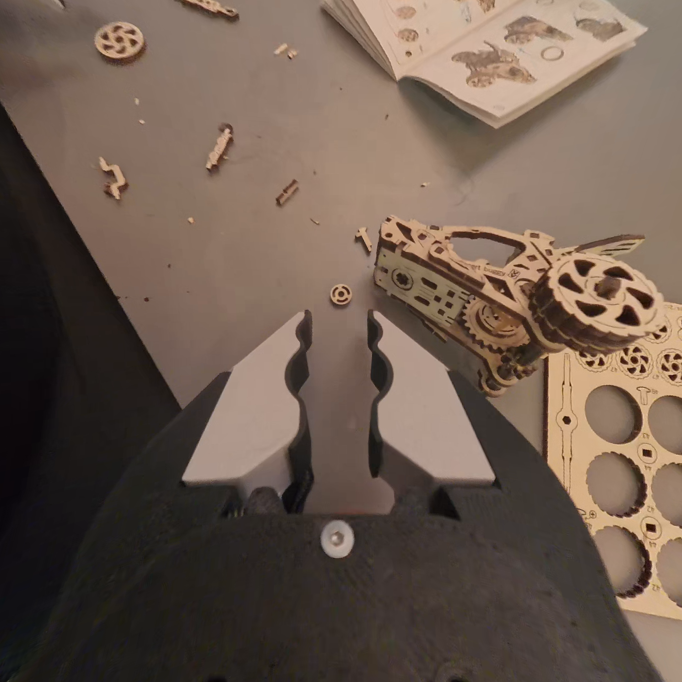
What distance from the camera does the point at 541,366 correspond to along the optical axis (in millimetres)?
169

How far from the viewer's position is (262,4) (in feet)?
0.710

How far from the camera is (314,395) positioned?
0.161 m

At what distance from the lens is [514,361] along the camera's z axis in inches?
4.98

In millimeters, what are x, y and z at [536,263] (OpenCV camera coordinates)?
(85, -34, 125)

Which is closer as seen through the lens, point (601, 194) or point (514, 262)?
point (514, 262)

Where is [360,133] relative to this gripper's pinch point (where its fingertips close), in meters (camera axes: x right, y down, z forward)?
(0.013, -0.128, 0.045)

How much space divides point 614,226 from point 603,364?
97 mm

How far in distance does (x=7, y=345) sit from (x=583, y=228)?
34.1 cm

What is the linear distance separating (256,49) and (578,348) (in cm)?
28.0

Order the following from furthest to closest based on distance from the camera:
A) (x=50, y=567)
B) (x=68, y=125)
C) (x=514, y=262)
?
(x=68, y=125), (x=50, y=567), (x=514, y=262)

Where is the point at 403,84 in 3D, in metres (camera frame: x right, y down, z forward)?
(0.045, -0.185, 0.207)

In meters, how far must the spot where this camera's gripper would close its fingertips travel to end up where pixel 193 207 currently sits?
0.120

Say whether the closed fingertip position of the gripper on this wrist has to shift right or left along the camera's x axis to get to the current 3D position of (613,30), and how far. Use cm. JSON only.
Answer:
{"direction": "right", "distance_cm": 19.1}

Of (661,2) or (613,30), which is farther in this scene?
(661,2)

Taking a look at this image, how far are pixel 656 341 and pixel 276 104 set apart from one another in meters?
0.287

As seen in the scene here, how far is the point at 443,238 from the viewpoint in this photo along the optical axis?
136 mm

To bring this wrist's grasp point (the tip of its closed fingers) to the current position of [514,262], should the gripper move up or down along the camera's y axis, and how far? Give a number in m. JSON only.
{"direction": "up", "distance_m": 0.020}

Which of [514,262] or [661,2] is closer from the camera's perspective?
[514,262]

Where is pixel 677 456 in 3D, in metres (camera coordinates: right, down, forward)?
(0.185, 0.064, 0.157)

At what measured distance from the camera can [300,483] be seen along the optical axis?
150 millimetres

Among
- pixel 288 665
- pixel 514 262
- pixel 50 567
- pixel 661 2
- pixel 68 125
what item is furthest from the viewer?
pixel 661 2

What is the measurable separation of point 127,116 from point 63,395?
184 mm

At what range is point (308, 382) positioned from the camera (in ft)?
0.532

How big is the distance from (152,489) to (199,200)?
179mm

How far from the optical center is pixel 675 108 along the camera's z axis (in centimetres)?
21.1

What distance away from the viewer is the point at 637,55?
0.721ft
